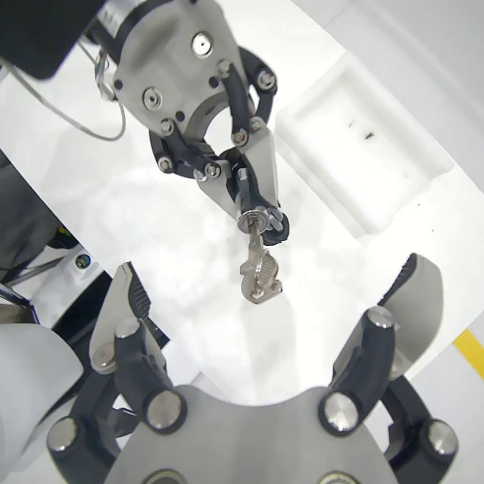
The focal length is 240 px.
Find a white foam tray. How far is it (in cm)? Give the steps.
Location: (373, 162)
Opposite edges: (305, 92), (409, 201)
Size in the image = √((409 - 305)² + (201 - 92)²) = 151 px
True size ≈ 25.6 cm
Depth = focal length × true size / size in the image = 240 × 25.6 / 151 = 40.7 cm
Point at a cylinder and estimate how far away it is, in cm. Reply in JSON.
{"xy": [252, 219], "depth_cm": 15.2}
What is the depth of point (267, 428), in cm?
5.5
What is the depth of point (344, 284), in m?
0.43
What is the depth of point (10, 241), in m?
0.55
